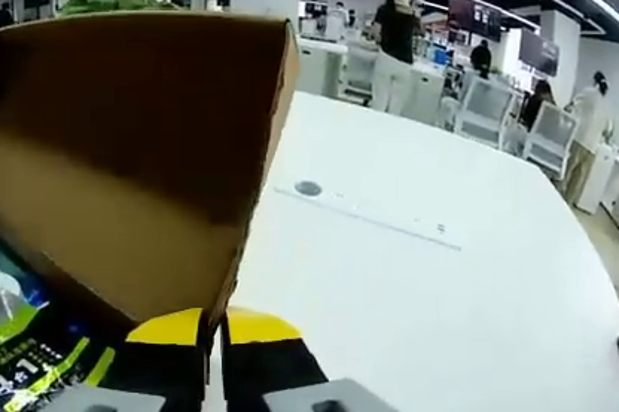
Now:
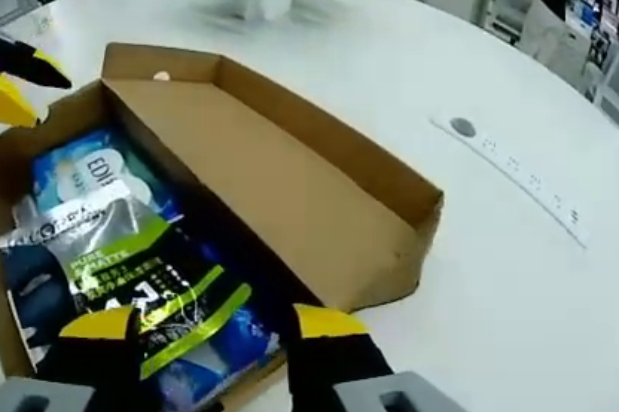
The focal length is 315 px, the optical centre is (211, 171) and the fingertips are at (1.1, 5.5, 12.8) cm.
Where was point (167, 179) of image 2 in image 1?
[32, 271]
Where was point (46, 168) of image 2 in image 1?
out of view
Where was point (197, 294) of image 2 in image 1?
[71, 363]
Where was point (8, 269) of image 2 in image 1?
out of view
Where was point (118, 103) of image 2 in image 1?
out of view
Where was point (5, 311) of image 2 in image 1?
out of view
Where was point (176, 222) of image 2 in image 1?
[44, 308]
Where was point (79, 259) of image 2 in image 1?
out of view
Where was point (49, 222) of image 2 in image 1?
out of view
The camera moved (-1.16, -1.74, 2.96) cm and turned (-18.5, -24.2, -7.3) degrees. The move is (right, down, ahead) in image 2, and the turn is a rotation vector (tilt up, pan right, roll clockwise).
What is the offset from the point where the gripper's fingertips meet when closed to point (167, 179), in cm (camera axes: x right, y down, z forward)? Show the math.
Same point in image 1: (32, 271)
Lens distortion: too large to triangulate
Depth by eye ≈ 24.2 cm
Right of the camera = (x - centre x) * depth / focal length = (167 - 211) * 24.2 / 315 = -3.4 cm
Down from the camera = (y - centre y) * depth / focal length = (179 - 171) * 24.2 / 315 = 0.6 cm
From the fingertips = (right, down, depth) - fingertips = (-3.4, 0.6, 24.2) - (1.1, 5.5, 12.8) = (-4.5, -4.9, 11.4) cm
Would closing now pinch that exact spot? no
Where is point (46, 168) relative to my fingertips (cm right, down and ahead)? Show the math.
Same point in image 1: out of view, so can't triangulate
Depth by eye ≈ 28.9 cm
Right of the camera ≈ -16.8 cm
Down from the camera ≈ -0.3 cm
From the fingertips = (right, down, depth) - fingertips = (-16.8, -0.3, 28.9) - (1.1, 5.5, 12.8) = (-17.9, -5.8, 16.1) cm
Would closing now pinch that exact spot? no
